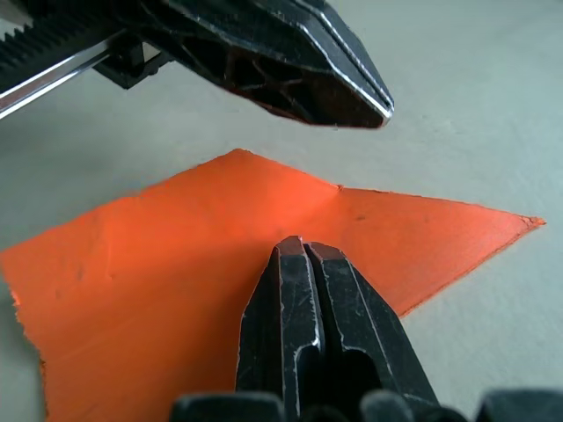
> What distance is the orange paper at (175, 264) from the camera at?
Roughly 102mm.
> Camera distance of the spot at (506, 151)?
About 122mm.
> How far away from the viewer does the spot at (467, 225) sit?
Roughly 104mm from the viewpoint.
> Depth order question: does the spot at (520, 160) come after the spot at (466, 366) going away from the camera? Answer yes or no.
Yes.
